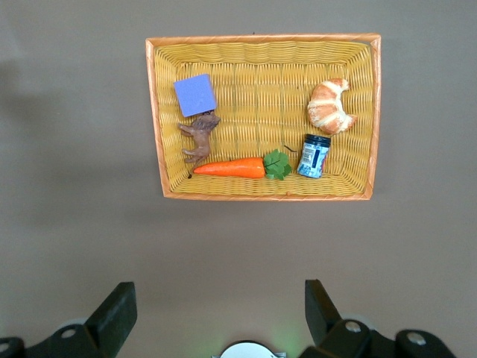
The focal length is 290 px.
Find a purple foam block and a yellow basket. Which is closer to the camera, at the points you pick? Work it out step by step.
Purple foam block: pixel (194, 91), depth ≈ 49.3 cm
Yellow basket: pixel (265, 76), depth ≈ 54.6 cm
Comparison: 49.3 < 54.6
Closer to the camera: purple foam block
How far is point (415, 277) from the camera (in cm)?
62.8
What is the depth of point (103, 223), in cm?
63.0
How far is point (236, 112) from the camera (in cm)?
56.5
